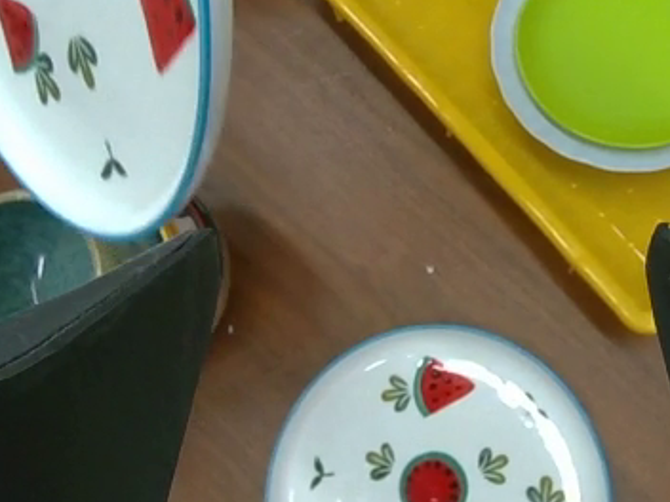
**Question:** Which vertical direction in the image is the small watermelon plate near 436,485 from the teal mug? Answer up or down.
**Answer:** Down

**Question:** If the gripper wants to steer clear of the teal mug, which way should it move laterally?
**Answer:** Right

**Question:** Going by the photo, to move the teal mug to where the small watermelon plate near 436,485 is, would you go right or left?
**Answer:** Right

